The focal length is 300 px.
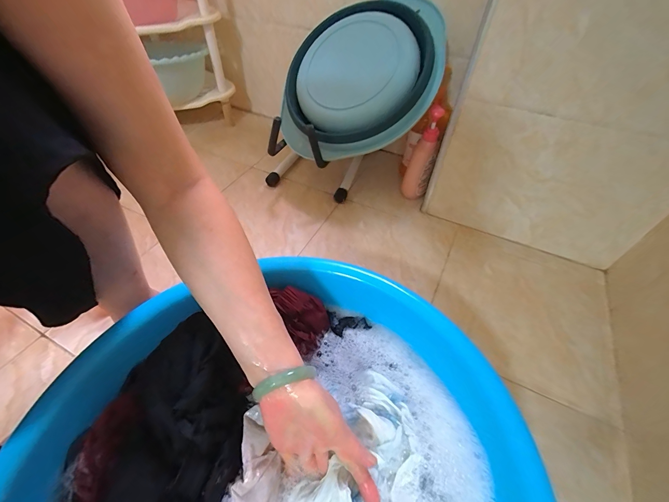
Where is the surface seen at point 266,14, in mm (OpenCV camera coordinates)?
(-190, -661, 844)

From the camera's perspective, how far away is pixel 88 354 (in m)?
0.346

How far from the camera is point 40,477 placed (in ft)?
0.958

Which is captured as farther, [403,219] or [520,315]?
[403,219]

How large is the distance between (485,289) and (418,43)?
0.518 metres

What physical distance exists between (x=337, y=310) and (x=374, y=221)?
0.354 m

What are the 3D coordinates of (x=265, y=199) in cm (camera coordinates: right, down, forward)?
(-18.3, -13.6, 80.7)

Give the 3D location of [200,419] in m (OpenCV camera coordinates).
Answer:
(-0.134, 0.169, 0.302)

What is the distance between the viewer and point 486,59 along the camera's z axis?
0.522 m

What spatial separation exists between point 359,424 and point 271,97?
967 mm

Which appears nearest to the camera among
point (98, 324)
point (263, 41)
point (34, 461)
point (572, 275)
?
point (34, 461)

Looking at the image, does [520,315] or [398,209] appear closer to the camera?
[520,315]

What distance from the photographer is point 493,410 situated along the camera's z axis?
0.330 meters

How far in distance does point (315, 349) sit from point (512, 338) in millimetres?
377

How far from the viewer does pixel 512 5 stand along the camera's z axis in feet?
1.382

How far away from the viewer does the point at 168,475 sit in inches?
11.13

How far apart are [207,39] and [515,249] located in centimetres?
98.8

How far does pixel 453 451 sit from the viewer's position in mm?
331

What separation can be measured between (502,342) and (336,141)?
1.697 feet

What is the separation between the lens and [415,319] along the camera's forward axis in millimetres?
398

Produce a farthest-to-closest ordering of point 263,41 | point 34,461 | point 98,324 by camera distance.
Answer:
point 263,41 → point 98,324 → point 34,461

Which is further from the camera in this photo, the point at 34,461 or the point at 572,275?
the point at 572,275

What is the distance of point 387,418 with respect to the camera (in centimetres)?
36.4
